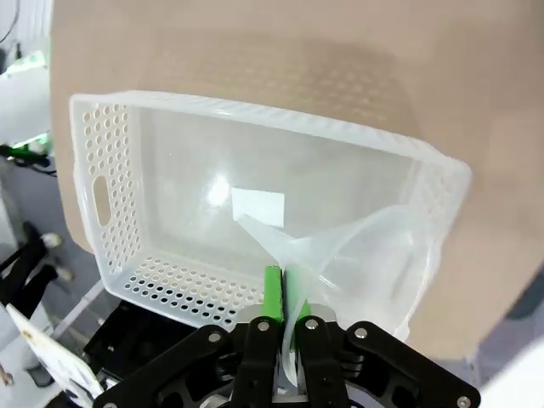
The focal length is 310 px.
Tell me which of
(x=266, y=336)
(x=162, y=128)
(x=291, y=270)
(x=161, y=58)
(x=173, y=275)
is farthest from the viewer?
(x=173, y=275)

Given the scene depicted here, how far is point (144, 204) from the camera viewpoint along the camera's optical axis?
327mm

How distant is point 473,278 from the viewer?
10.67 inches

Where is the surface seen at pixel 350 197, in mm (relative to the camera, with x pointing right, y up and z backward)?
(67, 9, -264)

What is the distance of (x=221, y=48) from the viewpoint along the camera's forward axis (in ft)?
0.747

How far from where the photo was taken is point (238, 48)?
22.4 cm

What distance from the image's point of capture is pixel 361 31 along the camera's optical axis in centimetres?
19.5

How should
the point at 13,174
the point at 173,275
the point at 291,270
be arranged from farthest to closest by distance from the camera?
1. the point at 13,174
2. the point at 173,275
3. the point at 291,270

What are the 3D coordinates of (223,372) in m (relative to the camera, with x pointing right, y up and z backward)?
(-0.018, -0.057, -0.094)

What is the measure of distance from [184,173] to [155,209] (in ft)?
0.215

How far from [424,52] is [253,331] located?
8.57 inches

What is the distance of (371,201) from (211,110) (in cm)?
15.7

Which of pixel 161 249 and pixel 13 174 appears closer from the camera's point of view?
pixel 161 249

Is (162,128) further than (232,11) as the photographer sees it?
Yes

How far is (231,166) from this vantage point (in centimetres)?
27.8

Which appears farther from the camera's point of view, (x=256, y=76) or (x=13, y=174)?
(x=13, y=174)

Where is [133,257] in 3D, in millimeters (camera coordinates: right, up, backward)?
(-167, -59, -334)

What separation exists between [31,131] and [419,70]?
588 millimetres

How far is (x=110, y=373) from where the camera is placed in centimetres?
99.0

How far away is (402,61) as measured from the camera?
0.198 m

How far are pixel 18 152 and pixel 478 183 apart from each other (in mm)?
724

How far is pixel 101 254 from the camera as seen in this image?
0.904 ft

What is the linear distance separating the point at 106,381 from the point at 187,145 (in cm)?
125.0
